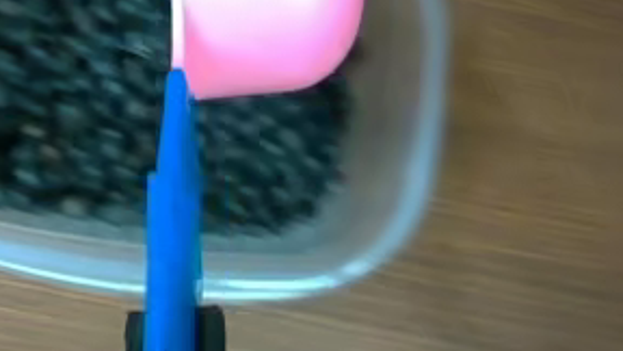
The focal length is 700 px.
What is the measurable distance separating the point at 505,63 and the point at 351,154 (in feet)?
0.334

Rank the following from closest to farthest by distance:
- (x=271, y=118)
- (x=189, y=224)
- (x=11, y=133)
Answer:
(x=189, y=224), (x=11, y=133), (x=271, y=118)

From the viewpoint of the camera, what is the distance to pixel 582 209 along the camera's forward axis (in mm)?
311

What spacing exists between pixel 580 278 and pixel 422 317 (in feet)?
0.232

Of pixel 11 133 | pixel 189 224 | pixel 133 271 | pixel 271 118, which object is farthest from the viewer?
pixel 271 118

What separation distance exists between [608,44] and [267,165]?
0.561 ft

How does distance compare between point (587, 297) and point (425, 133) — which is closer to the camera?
point (425, 133)

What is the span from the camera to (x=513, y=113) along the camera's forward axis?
301mm

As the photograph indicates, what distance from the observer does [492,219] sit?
29.7cm

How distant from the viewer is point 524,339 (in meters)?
0.300

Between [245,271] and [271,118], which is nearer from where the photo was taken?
[245,271]

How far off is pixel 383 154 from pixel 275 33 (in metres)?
0.098

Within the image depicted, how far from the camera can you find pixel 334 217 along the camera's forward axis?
22.6cm

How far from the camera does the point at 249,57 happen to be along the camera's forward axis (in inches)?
4.97

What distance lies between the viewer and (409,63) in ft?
0.697

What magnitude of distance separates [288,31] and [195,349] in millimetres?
60

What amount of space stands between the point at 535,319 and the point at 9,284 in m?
0.205

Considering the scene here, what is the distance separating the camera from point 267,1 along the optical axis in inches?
4.72

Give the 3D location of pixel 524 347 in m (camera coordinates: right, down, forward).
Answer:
(0.082, 0.068, 0.300)

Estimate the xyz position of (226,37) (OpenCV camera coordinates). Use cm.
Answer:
(-1.5, -2.4, 12.3)

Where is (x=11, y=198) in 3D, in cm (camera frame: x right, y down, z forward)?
(-8.9, 0.7, 19.7)

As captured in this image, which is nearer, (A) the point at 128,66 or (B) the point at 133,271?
(B) the point at 133,271

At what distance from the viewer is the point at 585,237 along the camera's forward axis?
31.0 cm
